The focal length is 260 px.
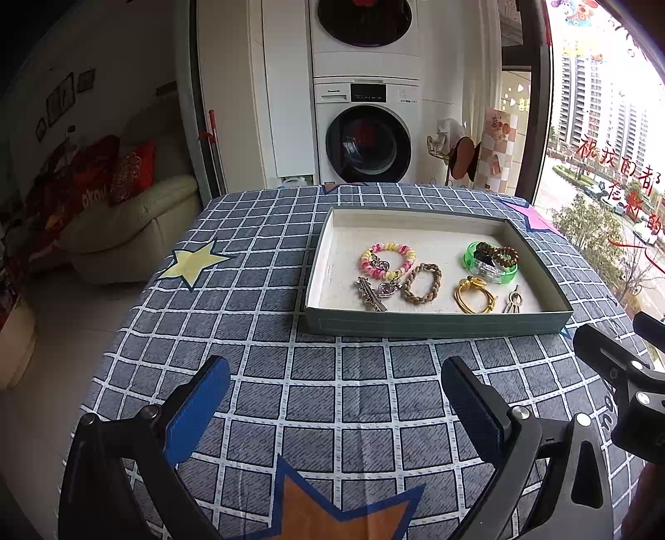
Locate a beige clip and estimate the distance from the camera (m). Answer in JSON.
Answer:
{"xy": [513, 300], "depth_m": 0.243}

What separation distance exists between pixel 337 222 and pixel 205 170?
1086mm

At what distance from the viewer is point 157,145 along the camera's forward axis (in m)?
1.12

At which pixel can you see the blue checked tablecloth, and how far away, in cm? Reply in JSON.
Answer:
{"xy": [324, 391], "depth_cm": 19.2}

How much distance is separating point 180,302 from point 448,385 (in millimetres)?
298

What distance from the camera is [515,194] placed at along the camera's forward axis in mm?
1048

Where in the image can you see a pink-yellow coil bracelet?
(387,260)

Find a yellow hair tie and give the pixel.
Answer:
(474,295)

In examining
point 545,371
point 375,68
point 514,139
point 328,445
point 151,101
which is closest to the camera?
point 328,445

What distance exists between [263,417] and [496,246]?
1.237ft

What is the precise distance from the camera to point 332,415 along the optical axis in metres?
0.18

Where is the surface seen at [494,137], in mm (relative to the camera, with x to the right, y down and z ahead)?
(693, -639, 825)

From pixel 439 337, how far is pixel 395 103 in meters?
1.39

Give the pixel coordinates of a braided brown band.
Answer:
(423, 283)

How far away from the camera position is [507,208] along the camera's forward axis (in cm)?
45.1

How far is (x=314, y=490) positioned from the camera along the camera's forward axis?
13.1 cm

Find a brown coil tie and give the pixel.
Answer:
(499, 252)

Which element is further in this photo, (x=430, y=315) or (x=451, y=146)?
(x=451, y=146)

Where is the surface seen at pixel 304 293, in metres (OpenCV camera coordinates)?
(-0.034, 0.010, 0.279)

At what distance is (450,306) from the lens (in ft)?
0.82

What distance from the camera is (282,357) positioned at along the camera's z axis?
0.713 ft

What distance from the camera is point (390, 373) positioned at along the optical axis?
201mm

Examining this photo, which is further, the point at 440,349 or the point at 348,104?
the point at 348,104
